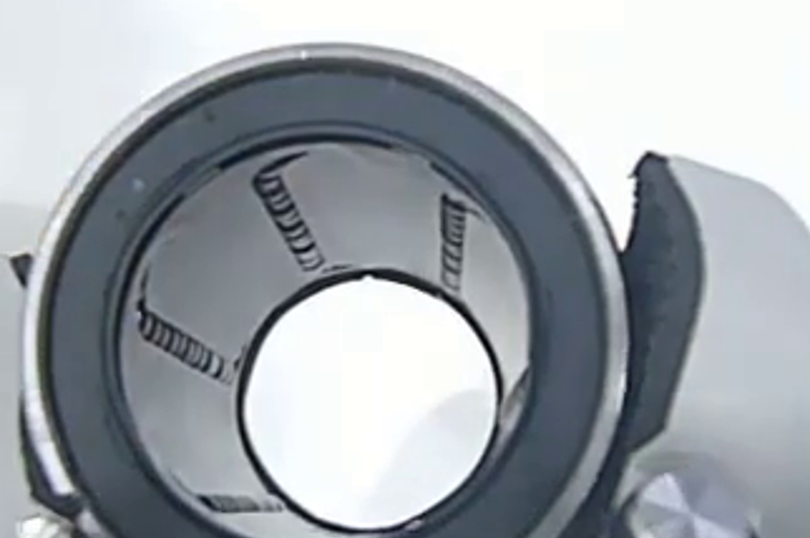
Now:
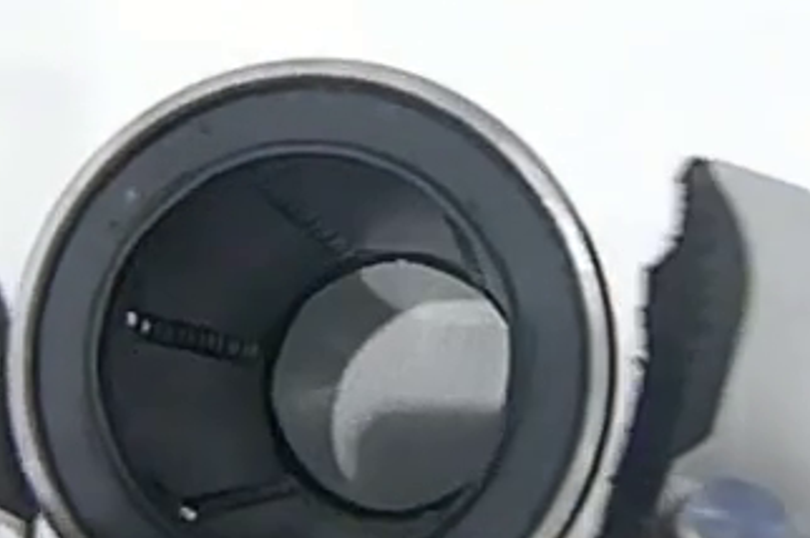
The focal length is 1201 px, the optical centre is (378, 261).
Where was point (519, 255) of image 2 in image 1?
moved
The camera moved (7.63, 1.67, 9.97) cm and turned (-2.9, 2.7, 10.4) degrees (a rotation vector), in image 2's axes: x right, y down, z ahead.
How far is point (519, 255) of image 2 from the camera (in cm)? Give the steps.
In image 1: it moved, so can't triangulate
Depth ≈ 9.6 cm
